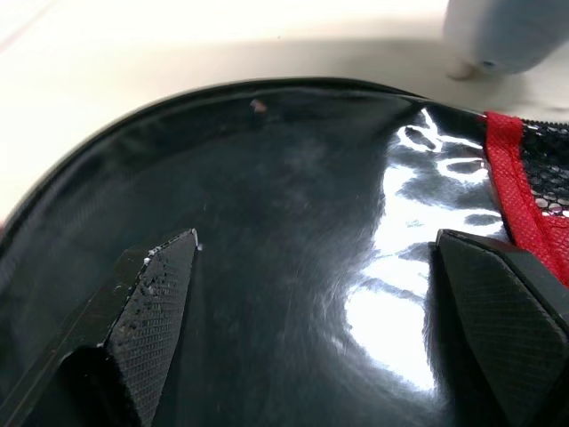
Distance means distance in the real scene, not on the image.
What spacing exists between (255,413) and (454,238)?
65 millimetres

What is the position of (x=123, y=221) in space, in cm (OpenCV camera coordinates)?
(-5.4, 0.2, 11.8)

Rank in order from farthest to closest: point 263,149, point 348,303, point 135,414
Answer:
point 263,149 → point 348,303 → point 135,414

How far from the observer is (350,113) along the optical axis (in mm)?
135

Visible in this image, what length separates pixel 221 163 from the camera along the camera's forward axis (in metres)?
0.131

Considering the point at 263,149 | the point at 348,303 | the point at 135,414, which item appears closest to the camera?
the point at 135,414

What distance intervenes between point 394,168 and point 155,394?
97 mm

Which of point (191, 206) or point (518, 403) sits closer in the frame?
point (518, 403)

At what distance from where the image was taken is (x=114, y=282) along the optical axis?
6.6 cm

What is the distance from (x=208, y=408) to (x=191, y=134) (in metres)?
0.096

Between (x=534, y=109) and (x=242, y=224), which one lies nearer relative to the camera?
(x=242, y=224)

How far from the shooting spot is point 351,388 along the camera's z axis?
0.084 meters

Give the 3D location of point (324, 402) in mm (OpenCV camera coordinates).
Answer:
(10, 45, 83)

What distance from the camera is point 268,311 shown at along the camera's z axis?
98 mm

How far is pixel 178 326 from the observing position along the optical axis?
8.3 cm

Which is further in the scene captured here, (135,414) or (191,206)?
(191,206)

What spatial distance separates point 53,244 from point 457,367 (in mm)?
120

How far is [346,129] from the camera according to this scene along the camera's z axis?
133 millimetres

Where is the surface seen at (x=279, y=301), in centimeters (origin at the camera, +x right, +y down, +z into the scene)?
(-0.1, 2.4, 9.9)

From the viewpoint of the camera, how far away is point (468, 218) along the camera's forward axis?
11.1 cm

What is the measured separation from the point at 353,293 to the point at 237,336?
0.034 m

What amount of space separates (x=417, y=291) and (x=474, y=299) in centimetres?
1.9

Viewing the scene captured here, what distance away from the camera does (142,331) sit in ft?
0.216
